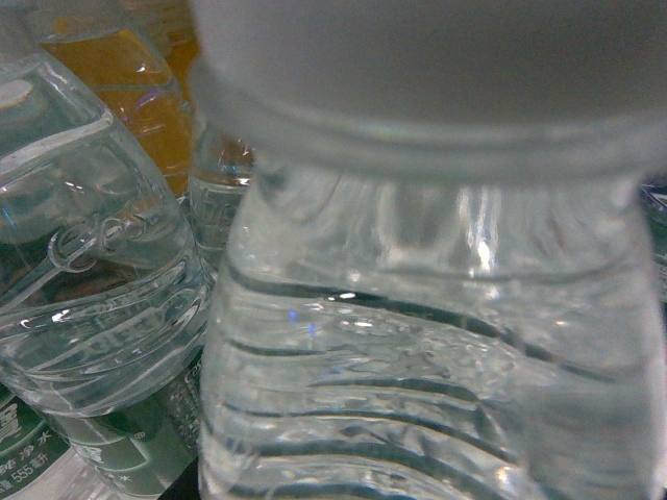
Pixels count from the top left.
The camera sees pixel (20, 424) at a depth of 5.3 in.
